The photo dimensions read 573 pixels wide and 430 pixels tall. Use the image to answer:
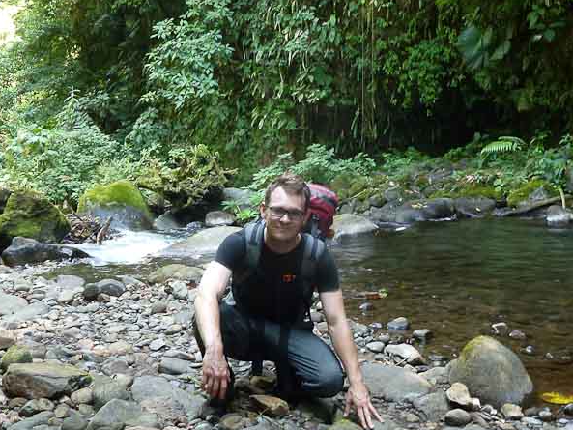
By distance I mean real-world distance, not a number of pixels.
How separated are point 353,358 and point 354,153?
12252 millimetres

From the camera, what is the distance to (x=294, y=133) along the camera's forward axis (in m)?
14.6

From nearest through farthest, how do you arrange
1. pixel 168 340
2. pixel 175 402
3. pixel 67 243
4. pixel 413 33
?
pixel 175 402, pixel 168 340, pixel 67 243, pixel 413 33

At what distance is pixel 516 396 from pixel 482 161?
975cm

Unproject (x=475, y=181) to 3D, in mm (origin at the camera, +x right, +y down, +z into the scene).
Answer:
(3409, -606, 11532)

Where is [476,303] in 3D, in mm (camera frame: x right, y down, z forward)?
(1626, 759, 5461)

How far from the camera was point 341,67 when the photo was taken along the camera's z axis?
46.1ft

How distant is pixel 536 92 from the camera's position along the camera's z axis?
1251 cm

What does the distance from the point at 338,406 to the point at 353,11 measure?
1166 cm

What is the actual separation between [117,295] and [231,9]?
11.0 m

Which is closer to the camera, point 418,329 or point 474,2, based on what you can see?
point 418,329

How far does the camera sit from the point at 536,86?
492 inches

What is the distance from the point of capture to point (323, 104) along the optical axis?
14.4 metres

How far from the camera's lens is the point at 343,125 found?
1481 centimetres

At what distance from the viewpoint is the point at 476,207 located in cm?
1091

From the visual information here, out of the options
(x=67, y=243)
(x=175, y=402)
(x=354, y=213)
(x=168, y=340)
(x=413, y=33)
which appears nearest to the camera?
(x=175, y=402)

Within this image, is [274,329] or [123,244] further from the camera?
[123,244]

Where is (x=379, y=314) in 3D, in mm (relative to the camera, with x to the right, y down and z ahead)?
(768, 821, 5310)

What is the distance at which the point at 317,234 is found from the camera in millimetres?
3690

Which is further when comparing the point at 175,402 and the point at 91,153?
the point at 91,153

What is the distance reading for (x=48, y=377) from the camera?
10.3 feet

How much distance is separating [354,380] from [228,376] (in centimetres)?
57

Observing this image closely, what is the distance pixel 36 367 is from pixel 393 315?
2.93 meters
